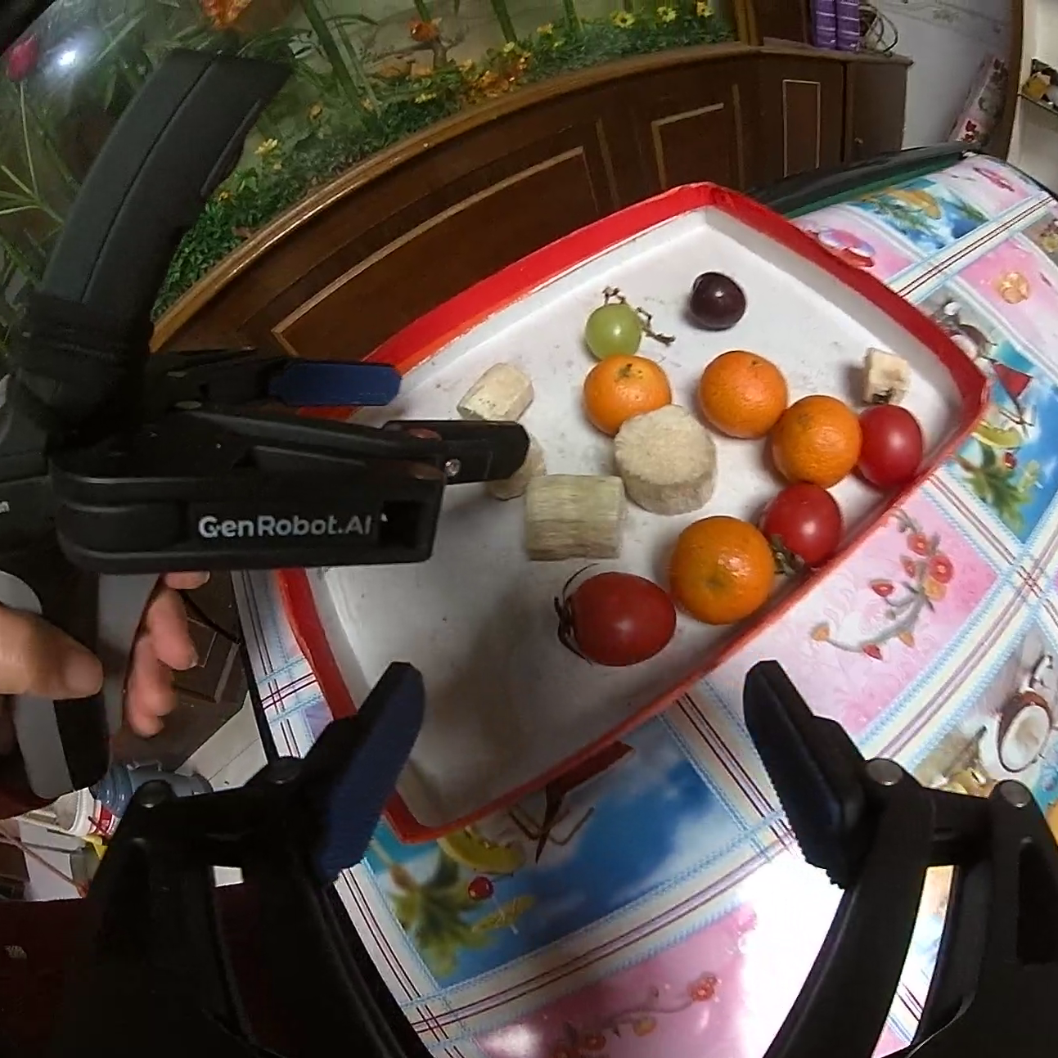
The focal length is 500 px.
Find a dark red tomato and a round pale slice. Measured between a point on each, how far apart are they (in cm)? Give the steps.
Dark red tomato: at (616, 619), depth ≈ 14.9 cm
Round pale slice: at (666, 459), depth ≈ 16.7 cm
Difference in the image plane ≈ 5.4 cm
Depth difference = 16.7 − 14.9 = 1.8 cm
Straight-line distance = √(difference in the image plane² + depth difference²) = √(5.4² + 1.8²) = 5.7 cm
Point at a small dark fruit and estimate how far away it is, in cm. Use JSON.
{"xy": [716, 304], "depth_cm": 20.3}
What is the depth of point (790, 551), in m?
0.15
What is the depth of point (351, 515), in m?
0.09
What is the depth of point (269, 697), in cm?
17.8
